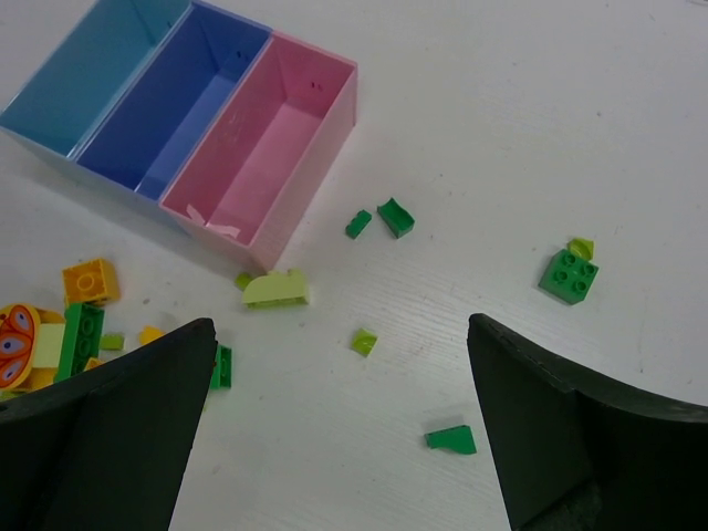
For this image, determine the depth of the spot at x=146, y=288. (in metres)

0.359 metres

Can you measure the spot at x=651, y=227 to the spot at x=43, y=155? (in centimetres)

50.4 centimetres

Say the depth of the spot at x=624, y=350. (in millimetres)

345 millimetres

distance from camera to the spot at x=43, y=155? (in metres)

0.339 metres

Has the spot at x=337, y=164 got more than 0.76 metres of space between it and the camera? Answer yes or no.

no

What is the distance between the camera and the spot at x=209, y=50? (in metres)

0.390 metres

